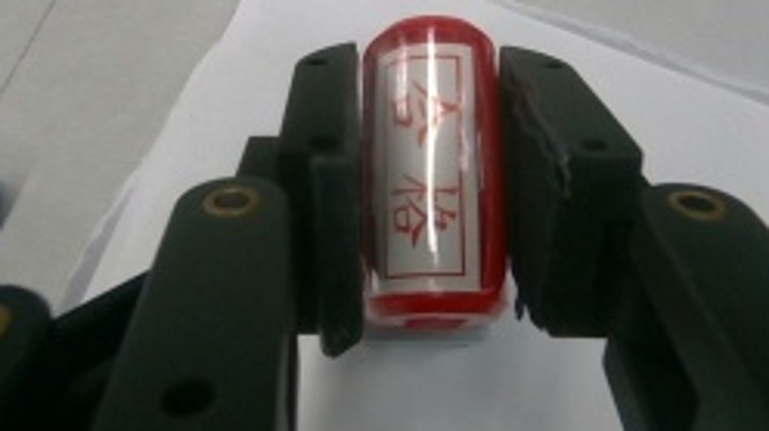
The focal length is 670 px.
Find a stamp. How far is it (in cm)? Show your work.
Position in the image: (426, 181)
Endpoints: (428, 16), (437, 329)
Span in the image = √((437 - 428)² + (329 - 16)²) = 313 px
Real span ≈ 4.9 cm
Depth = focal length × real span / span in the image = 670 × 4.9 / 313 = 10.5 cm
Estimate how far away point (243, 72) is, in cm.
14.7
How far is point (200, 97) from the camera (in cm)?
14.5
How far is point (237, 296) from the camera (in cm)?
6.5
